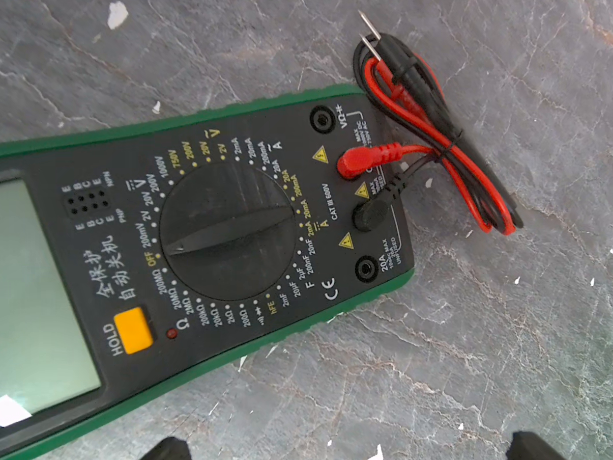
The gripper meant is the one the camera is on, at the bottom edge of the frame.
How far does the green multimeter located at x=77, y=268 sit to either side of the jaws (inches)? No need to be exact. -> 3 in left.
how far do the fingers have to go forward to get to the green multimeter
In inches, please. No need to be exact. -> 1 in.
